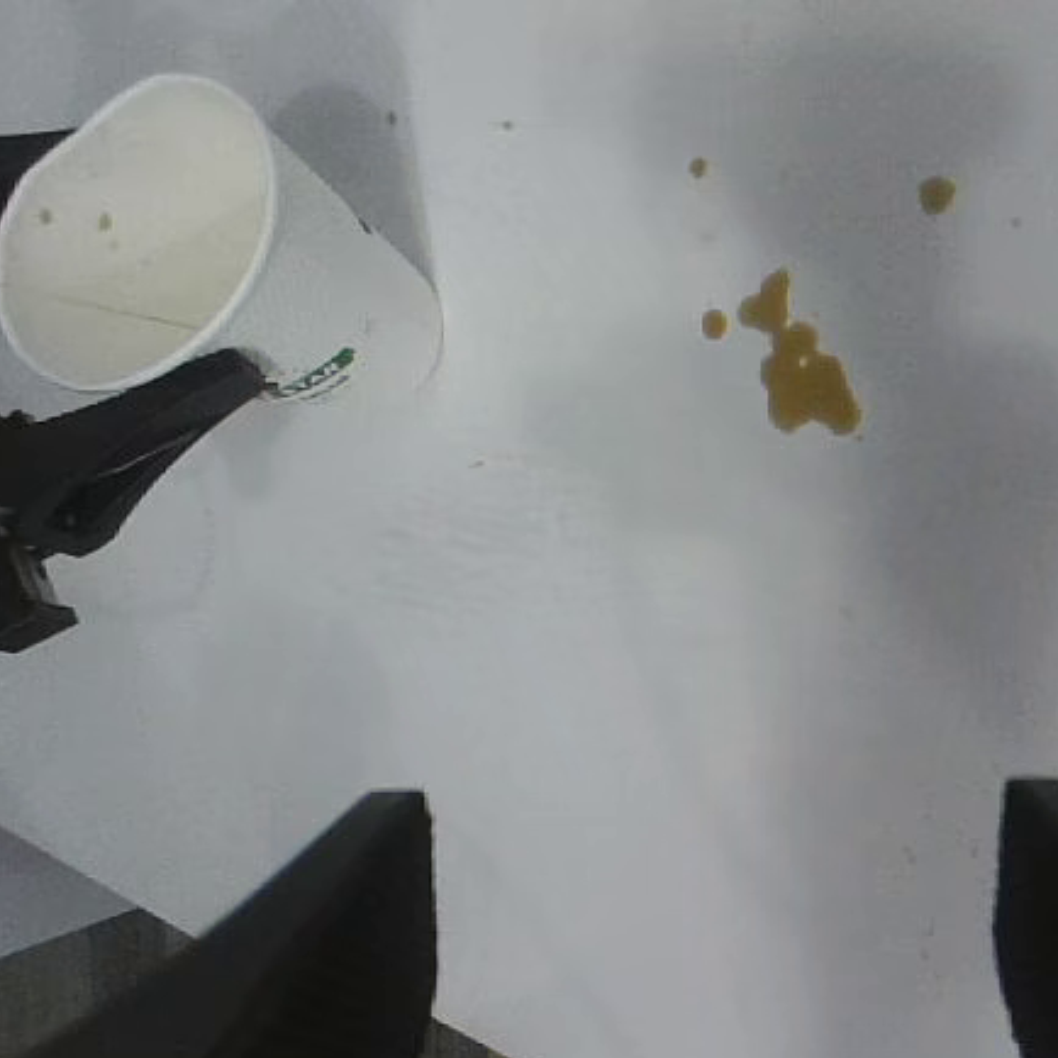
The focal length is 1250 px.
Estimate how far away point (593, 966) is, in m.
0.398
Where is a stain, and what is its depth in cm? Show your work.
Position in the image: (805, 379)
Endpoints: (762, 284), (819, 422)
Size in the image = sqrt((819 - 762)^2 + (422 - 284)^2) = 149 px
Physical size ≈ 4.3 cm
Depth = focal length * physical size / size in the image = 1250 * 4.3 / 149 = 36.1 cm
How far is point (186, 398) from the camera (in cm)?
32.5
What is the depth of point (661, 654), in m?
0.379
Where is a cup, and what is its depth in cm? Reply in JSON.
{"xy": [171, 237], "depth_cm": 35.7}
